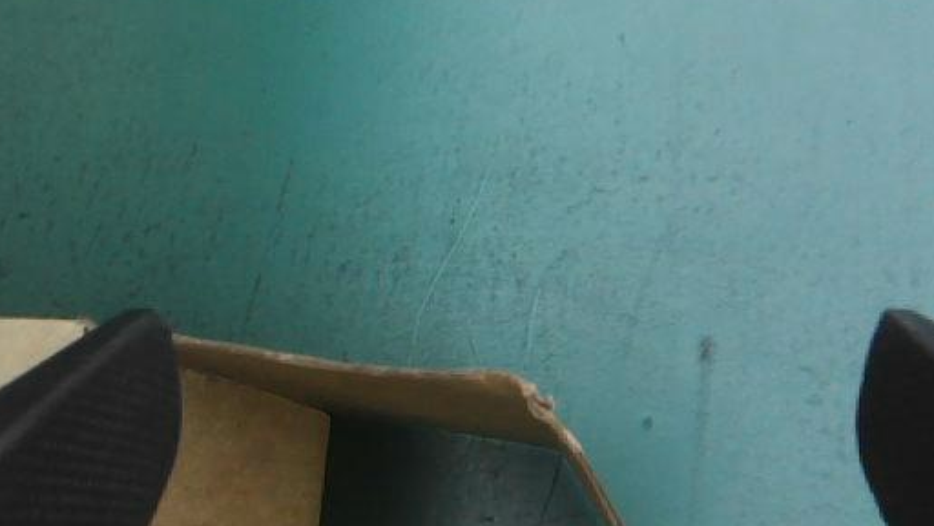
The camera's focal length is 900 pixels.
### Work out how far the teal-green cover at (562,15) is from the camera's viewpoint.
17.0 inches

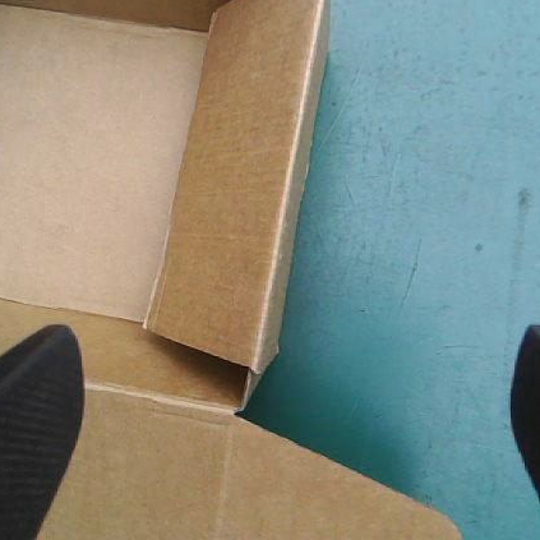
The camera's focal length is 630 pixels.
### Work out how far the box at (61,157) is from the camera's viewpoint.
14.8 inches

